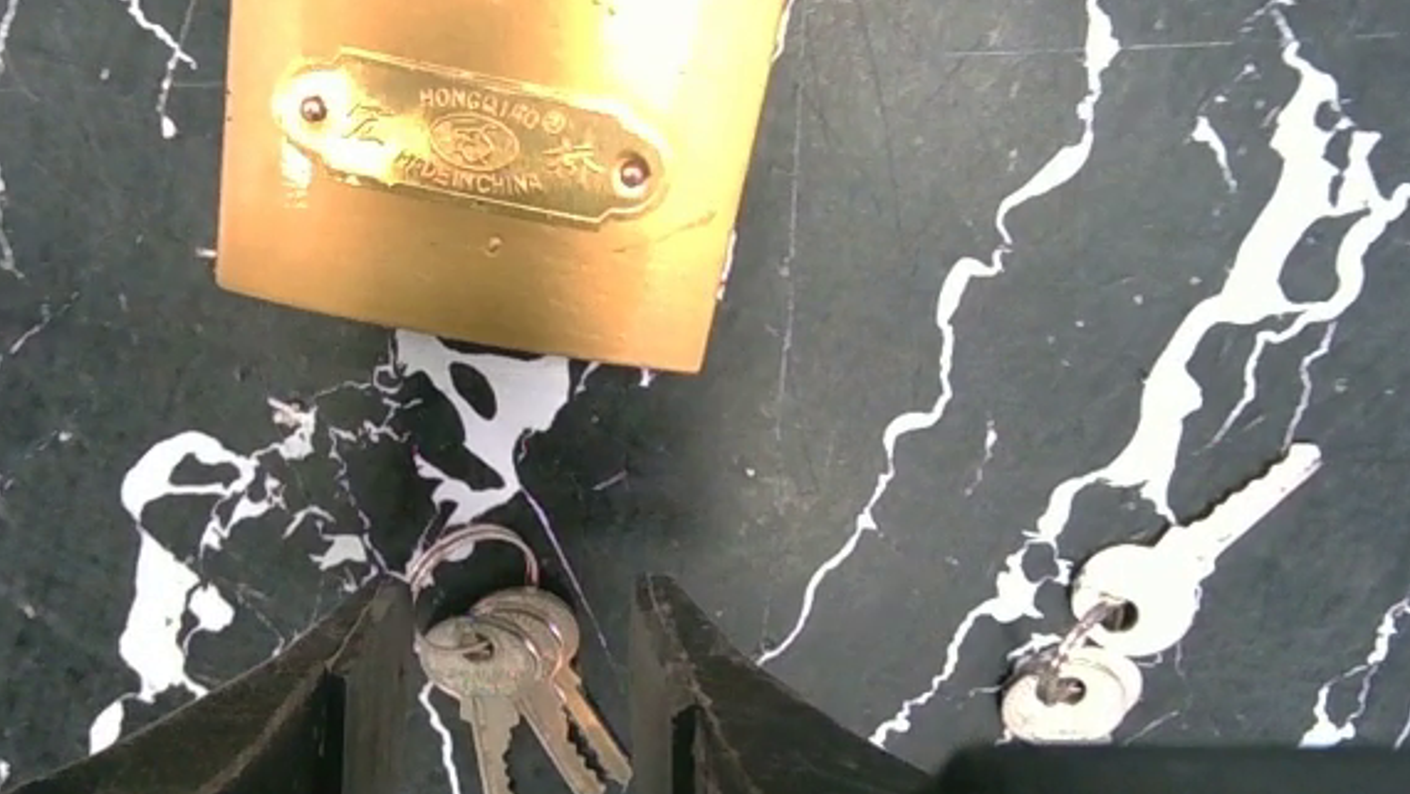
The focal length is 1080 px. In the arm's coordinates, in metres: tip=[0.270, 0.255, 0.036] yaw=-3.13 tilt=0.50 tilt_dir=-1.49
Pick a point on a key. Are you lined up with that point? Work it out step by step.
Key: at (1149, 577)
Spot straight below the gripper: (525, 526)
Error right in the picture ≈ 0.100 m
Error up in the picture ≈ -0.008 m
Picture right, in the arm's axes = (cos(yaw), sin(yaw)) = (cos(-3.13), sin(-3.13)) = (-1.000, -0.012)
Picture up, in the arm's axes = (-sin(yaw), cos(yaw)) = (0.012, -1.000)
Move = error right × picture right + error up × picture up = 0.100 × (-1.000, -0.012) + (-0.008) × (0.012, -1.000) = (-0.100, 0.007) m
Target = tip + move = (0.270, 0.255) + (-0.100, 0.007) = (0.170, 0.262) m
Length of the move = √((-0.100)² + 0.007²) = 0.100 m
Lined up (within 0.02 m)? 0.100 ≥ 0.02, so no
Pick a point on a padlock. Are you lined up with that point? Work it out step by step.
Padlock: at (500, 77)
Spot straight below the gripper: (525, 526)
Error right in the picture ≈ 0.000 m
Error up in the picture ≈ 0.068 m
Picture right, in the arm's axes = (cos(yaw), sin(yaw)) = (cos(-3.13), sin(-3.13)) = (-1.000, -0.012)
Picture up, in the arm's axes = (-sin(yaw), cos(yaw)) = (0.012, -1.000)
Move = error right × picture right + error up × picture up = 0.000 × (-1.000, -0.012) + 0.068 × (0.012, -1.000) = (0.001, -0.068) m
Target = tip + move = (0.270, 0.255) + (0.001, -0.068) = (0.271, 0.187) m
Length of the move = √(0.001² + (-0.068)²) = 0.068 m
Lined up (within 0.02 m)? 0.068 ≥ 0.02, so no
